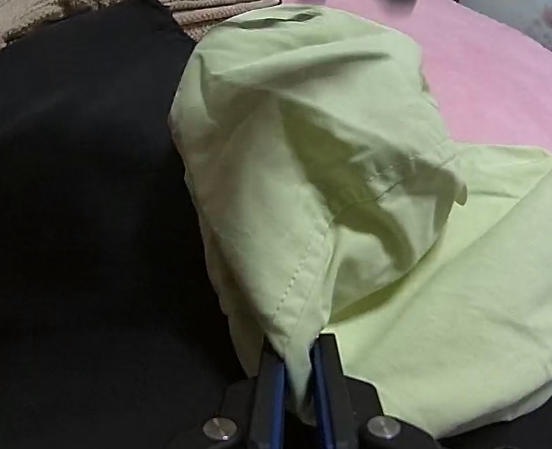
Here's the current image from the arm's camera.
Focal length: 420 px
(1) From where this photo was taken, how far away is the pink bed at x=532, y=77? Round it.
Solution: 63 cm
